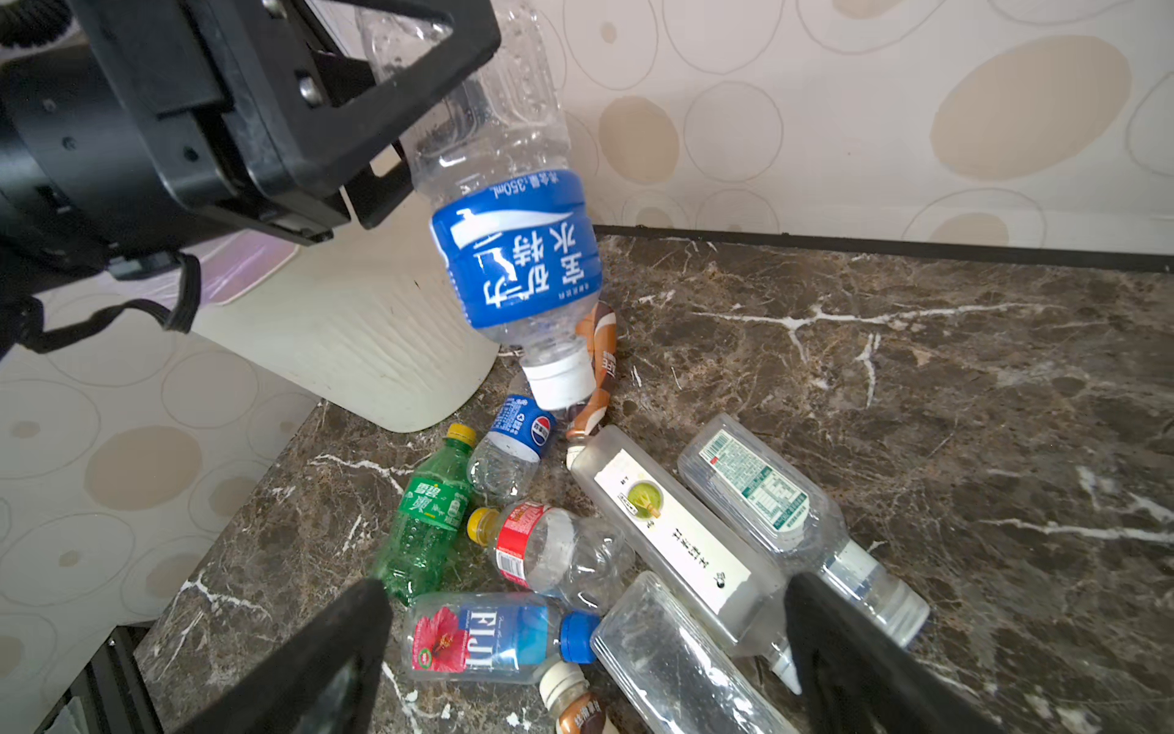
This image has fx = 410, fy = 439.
camera frame is x forward, y left, z up. where is the blue-labelled bottle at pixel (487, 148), in mm? -> (152, 37, 74)
Can you work out the 3D position of the blue label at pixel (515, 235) relative to the camera? Please use x forward, y left, z up and give the numbers in mm. -> (154, 26, 45)
